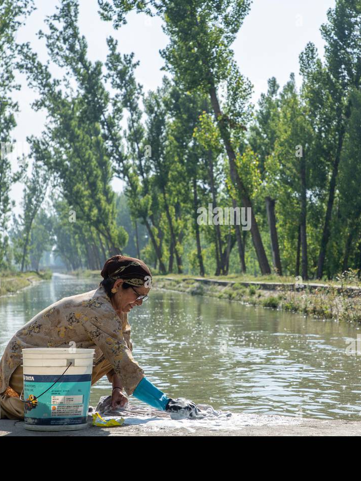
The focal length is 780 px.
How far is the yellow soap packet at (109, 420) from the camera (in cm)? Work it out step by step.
Edge pixels: (91, 416), (124, 423)
True size ≈ 26.5 cm
Apparent size = sqrt((124 - 91)^2 + (423 - 416)^2) = 34 px
Distance from the camera = focal length * true size / apparent size = 780 * 26.5 / 34 = 607.9 cm
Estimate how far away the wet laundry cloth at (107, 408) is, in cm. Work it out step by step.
Edge pixels: (89, 406), (127, 406)
True size ≈ 33.3 cm
Apparent size = 127 - 89 = 38 px
Distance from the camera = focal length * true size / apparent size = 780 * 33.3 / 38 = 683.5 cm
